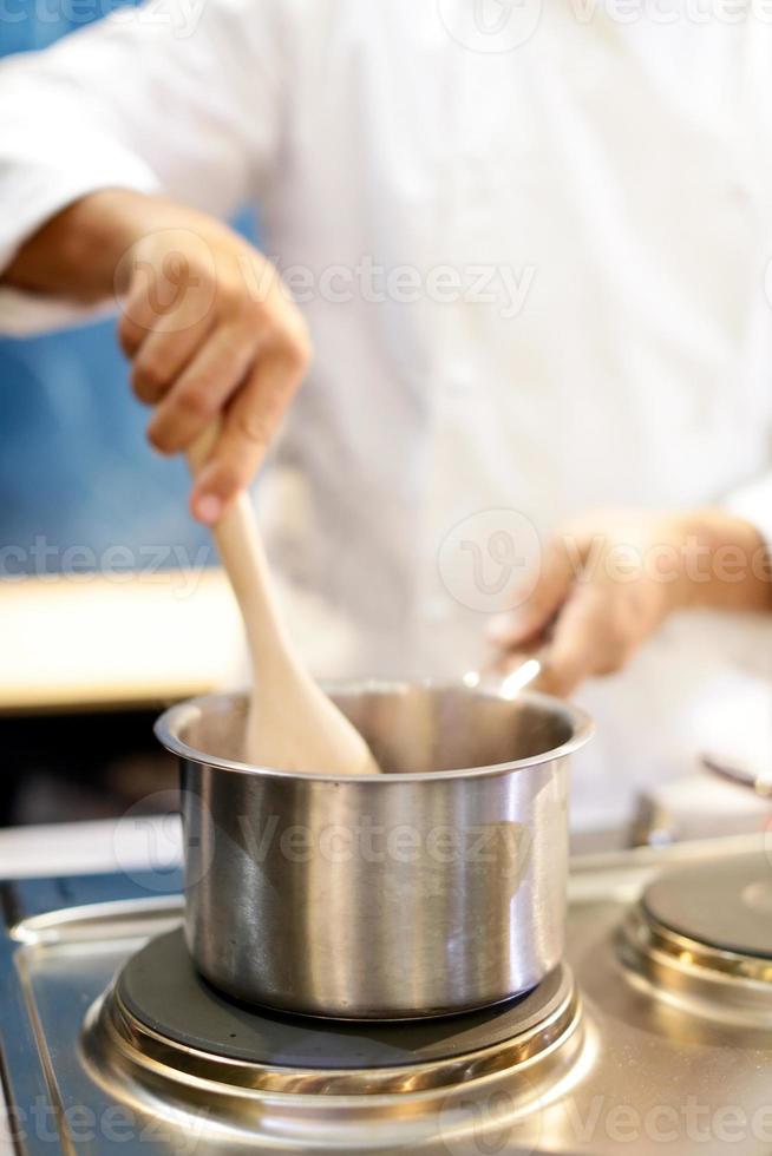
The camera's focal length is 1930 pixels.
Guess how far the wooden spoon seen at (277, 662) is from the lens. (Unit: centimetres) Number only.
86.3

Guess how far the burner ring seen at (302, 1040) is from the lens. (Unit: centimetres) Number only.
73.4

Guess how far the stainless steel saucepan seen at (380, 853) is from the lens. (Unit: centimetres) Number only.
71.8

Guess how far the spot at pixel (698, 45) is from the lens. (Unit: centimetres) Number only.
122.8

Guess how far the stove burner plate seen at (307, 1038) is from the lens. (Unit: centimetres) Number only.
73.7

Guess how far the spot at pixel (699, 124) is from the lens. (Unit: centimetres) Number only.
123.1

